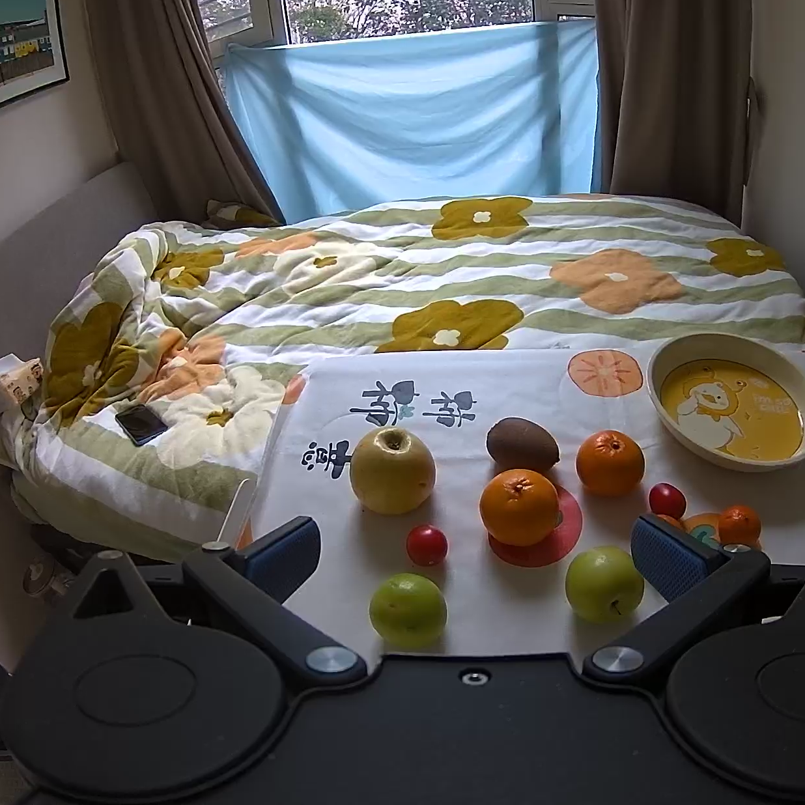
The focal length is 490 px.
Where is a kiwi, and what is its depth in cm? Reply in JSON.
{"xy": [517, 441], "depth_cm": 42.3}
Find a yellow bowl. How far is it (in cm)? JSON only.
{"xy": [695, 348], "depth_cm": 51.5}
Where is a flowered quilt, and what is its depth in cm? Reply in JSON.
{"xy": [195, 324], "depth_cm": 103.9}
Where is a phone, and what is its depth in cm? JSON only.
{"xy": [141, 424], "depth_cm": 80.6}
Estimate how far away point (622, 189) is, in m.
1.514
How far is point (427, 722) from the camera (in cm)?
5.1
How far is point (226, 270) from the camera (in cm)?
116.4
